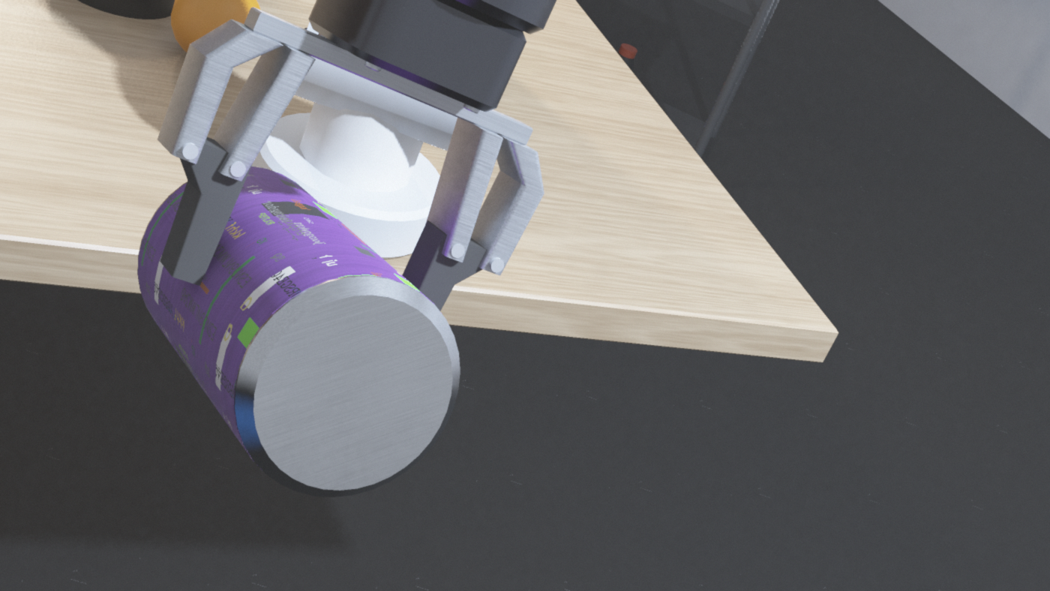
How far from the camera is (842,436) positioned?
236.9cm

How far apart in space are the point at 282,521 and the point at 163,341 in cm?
31.2

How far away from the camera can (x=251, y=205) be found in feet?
1.714

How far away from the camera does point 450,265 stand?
0.533 m

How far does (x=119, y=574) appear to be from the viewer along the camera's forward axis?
1639 millimetres

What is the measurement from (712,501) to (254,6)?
3.652ft

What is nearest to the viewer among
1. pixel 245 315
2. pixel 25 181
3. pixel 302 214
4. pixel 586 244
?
pixel 245 315

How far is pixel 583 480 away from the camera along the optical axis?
6.735ft

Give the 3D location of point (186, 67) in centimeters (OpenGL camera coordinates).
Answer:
(-9.7, 6.5, -48.8)

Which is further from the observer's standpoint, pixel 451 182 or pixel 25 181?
pixel 25 181

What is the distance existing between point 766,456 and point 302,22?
1128mm

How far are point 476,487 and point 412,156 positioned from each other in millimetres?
951

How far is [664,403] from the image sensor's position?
227.1 cm

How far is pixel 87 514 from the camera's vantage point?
169.4 cm

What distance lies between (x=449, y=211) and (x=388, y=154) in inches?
20.57

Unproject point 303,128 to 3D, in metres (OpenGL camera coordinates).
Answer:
(-0.142, 0.107, -1.096)

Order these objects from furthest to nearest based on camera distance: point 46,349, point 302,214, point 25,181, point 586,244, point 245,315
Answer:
1. point 46,349
2. point 586,244
3. point 25,181
4. point 302,214
5. point 245,315

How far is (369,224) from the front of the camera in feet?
3.410

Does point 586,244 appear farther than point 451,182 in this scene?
Yes

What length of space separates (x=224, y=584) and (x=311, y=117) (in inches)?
29.65

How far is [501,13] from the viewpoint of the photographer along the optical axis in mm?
484

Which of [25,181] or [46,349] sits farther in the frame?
[46,349]

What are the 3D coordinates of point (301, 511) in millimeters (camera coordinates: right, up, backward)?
(-237, -229, -1816)
